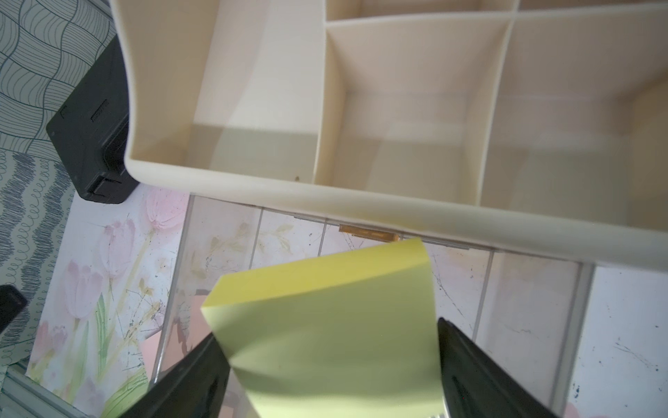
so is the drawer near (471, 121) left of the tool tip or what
No

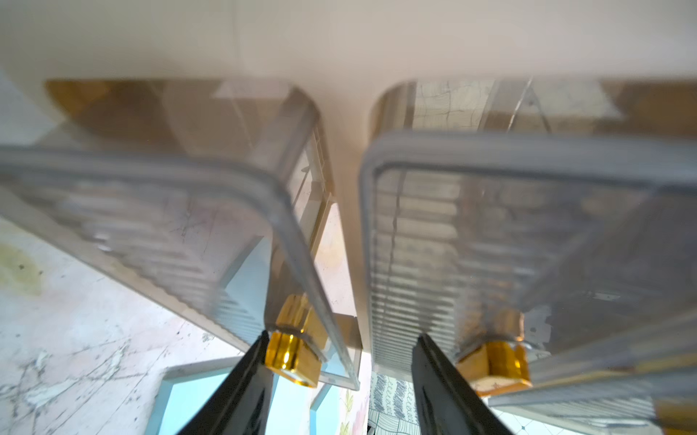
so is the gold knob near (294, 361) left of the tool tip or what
Yes

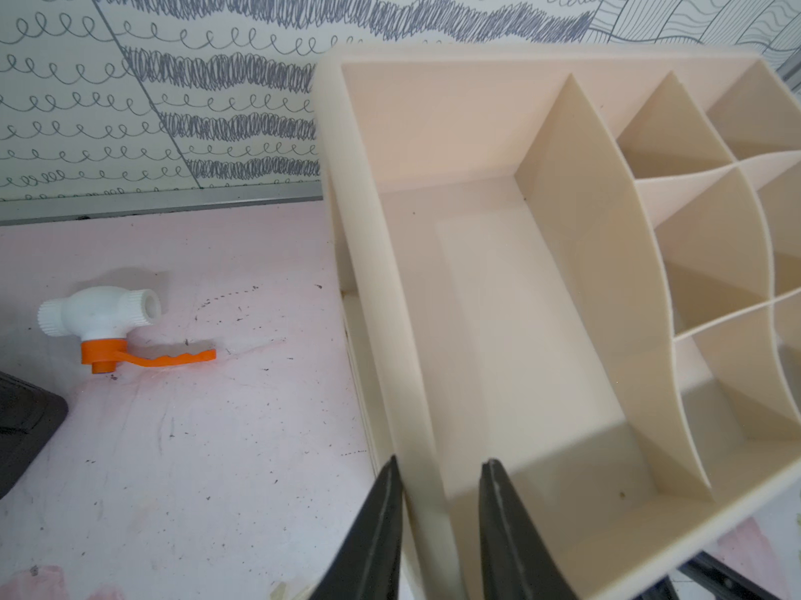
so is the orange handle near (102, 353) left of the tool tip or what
Yes

